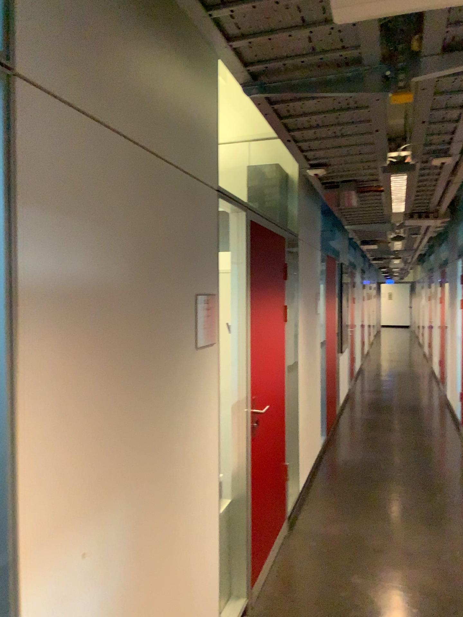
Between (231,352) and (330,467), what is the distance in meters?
2.83

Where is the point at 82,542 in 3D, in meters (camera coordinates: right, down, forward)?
(-0.37, 0.60, 1.28)

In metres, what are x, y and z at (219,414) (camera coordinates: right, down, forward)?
(-0.05, 0.54, 2.47)

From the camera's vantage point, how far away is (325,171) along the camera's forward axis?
256 cm

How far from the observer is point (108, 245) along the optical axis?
4.63ft

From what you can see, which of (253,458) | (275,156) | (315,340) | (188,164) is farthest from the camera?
(315,340)

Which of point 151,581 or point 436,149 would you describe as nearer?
point 151,581

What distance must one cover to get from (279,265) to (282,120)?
71.1 inches

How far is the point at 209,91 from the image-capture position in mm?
2209

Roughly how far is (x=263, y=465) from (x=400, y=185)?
1.88 meters

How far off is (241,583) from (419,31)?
2719 millimetres

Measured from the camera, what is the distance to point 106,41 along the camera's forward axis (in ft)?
4.55

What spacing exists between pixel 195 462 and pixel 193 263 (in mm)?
804

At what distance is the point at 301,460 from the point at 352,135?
129 inches

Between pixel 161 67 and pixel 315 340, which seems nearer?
pixel 161 67

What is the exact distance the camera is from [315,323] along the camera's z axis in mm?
4953

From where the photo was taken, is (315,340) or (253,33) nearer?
(253,33)

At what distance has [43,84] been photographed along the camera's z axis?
3.71 ft

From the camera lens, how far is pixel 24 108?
3.50ft

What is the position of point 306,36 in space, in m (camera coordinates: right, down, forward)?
(0.18, -0.65, 1.25)

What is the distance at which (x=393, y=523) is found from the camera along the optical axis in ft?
12.4

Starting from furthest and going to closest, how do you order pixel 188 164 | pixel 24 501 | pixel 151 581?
pixel 188 164, pixel 151 581, pixel 24 501

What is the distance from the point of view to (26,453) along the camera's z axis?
108cm
